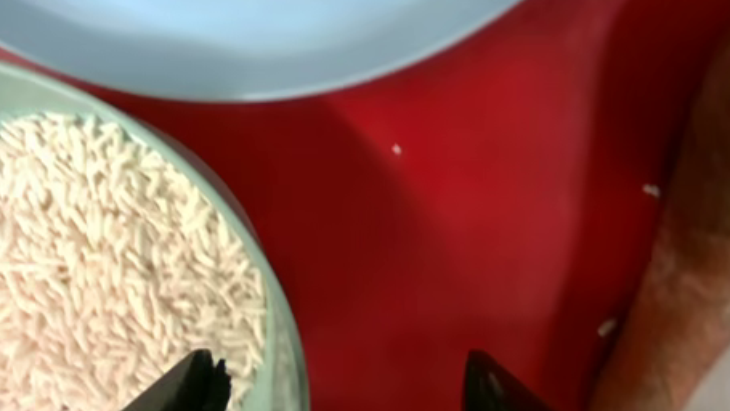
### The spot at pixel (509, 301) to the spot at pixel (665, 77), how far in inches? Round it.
3

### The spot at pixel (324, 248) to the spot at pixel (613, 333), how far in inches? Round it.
3

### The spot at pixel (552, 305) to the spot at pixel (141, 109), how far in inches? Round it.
5

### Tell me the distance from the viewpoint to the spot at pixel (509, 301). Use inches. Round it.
6

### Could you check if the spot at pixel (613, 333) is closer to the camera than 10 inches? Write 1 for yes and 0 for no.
1

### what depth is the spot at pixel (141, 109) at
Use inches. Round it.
5

